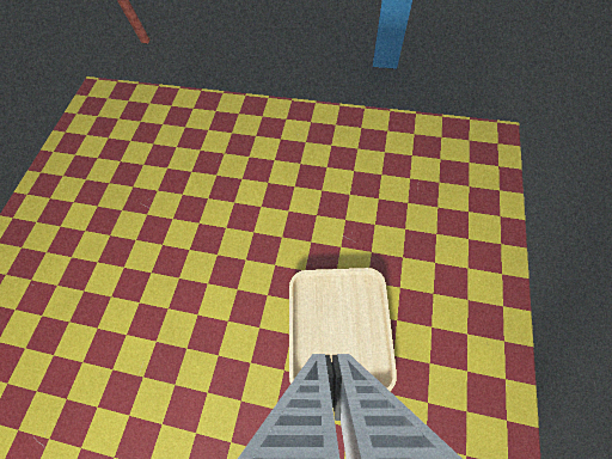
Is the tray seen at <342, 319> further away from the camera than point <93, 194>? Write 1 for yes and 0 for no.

0

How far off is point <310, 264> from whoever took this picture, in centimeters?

41.0cm

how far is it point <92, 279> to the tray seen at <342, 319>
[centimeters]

32.6cm

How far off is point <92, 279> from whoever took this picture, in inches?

16.6in

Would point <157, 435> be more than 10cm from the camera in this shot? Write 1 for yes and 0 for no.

1

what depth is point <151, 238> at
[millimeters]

439mm

